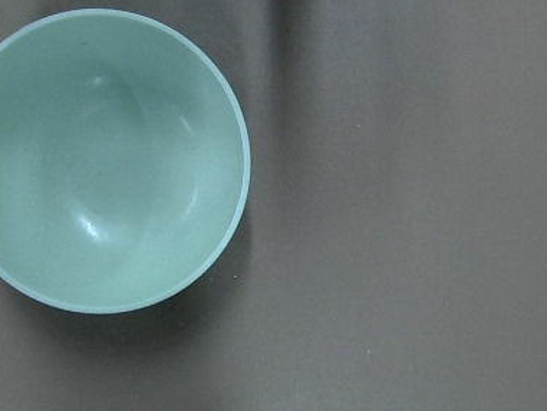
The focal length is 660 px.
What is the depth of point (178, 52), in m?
0.306
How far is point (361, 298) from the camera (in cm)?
35.8
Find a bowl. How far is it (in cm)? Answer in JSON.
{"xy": [98, 147], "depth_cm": 35.0}
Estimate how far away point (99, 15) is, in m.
0.297
